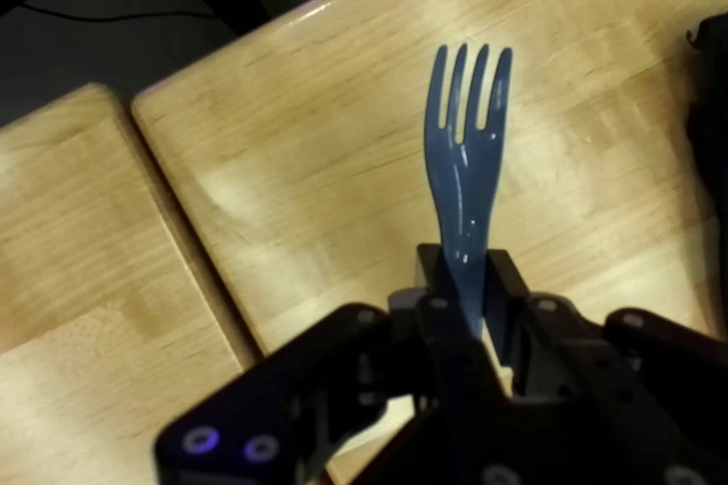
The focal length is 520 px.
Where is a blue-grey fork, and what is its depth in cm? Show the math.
Position in the image: (467, 161)
Endpoints: (429, 185), (495, 191)
Size in the image = sqrt((495 - 429)^2 + (191 - 185)^2) = 66 px
Physical size ≈ 2.1 cm
Distance = focal length * physical size / size in the image = 520 * 2.1 / 66 = 16.5 cm
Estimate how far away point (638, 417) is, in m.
0.08
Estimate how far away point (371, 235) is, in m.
0.25
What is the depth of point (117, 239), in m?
0.25
